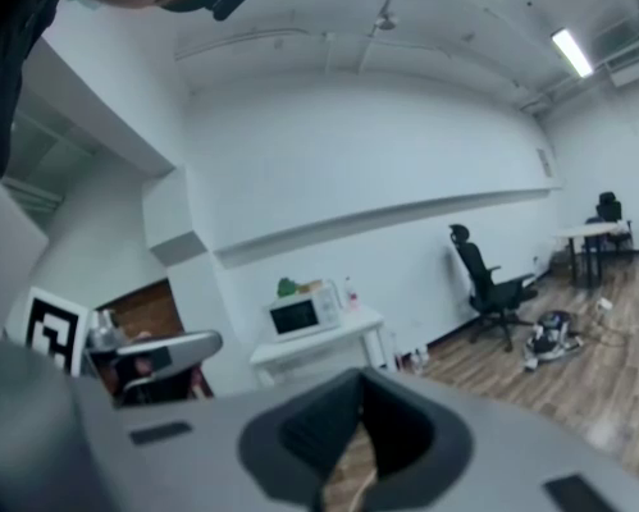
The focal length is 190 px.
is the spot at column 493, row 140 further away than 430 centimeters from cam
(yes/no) no
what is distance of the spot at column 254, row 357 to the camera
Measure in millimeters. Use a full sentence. The camera sees the spot at column 254, row 357 at a depth of 1006 millimeters.
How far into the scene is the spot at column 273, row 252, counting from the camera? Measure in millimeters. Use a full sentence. The camera is separated from the spot at column 273, row 252 by 1585 millimeters.
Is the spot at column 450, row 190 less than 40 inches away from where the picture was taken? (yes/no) no
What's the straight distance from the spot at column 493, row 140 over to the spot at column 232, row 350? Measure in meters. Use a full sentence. The spot at column 232, row 350 lies at a distance from the spot at column 493, row 140 of about 3.778 meters.
